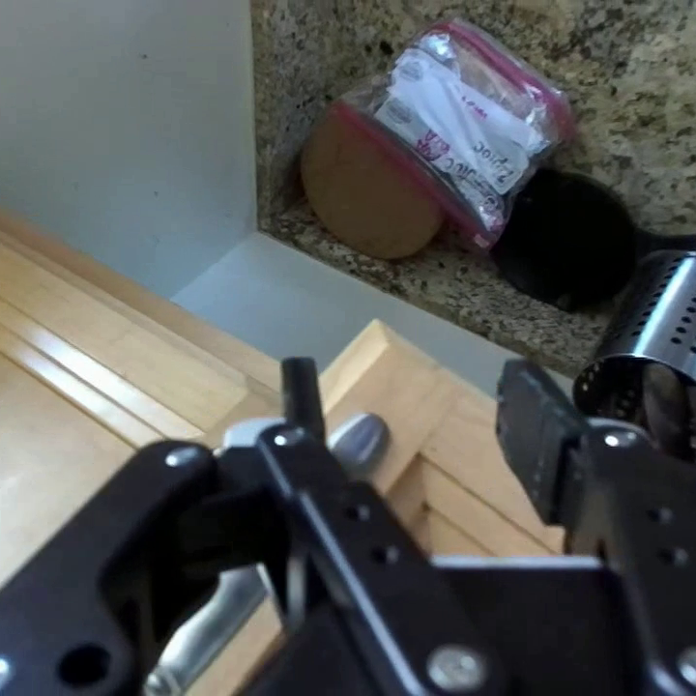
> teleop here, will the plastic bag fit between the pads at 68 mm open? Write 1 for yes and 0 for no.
0
